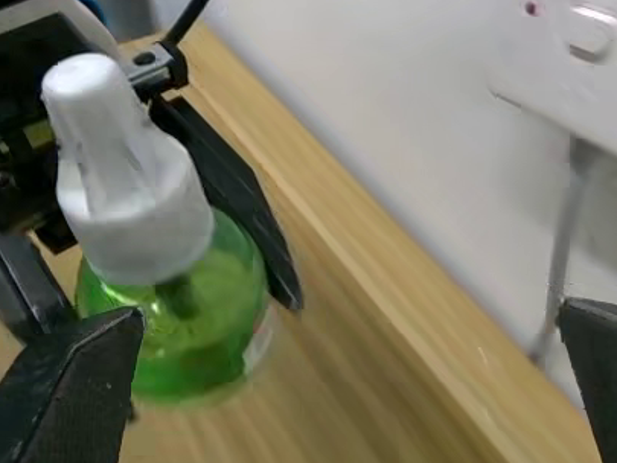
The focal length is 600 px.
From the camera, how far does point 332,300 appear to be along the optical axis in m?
0.403

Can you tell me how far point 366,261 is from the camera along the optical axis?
0.426 meters

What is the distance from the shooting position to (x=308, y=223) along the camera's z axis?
448 mm

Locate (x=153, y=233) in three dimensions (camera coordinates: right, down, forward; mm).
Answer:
(-33, 1, 124)

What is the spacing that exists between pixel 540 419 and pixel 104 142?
0.313 m

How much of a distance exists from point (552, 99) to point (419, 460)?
20.7 centimetres

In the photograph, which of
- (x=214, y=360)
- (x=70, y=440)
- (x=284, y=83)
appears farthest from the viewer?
(x=284, y=83)

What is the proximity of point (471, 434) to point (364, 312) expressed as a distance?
0.104 meters

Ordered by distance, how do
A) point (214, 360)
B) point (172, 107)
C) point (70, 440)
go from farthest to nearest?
1. point (172, 107)
2. point (214, 360)
3. point (70, 440)

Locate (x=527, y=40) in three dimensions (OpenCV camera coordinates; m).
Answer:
(0.077, -0.067, 0.210)

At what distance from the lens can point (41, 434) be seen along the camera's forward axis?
0.210 ft

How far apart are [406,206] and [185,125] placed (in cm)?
28.9

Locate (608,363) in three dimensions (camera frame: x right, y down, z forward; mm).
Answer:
(45, 20, 87)

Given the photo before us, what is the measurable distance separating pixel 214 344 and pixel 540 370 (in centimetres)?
28.0

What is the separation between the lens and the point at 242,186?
172 mm

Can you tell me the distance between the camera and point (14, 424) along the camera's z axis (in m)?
0.065

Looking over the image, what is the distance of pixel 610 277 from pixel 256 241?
8.48 inches

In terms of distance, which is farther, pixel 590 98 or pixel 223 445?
pixel 223 445

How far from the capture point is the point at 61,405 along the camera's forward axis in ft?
0.229

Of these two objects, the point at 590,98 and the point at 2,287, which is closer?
the point at 2,287

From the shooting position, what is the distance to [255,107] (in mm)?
551

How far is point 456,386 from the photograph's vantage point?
1.168ft

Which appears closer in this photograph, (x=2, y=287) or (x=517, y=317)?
(x=2, y=287)
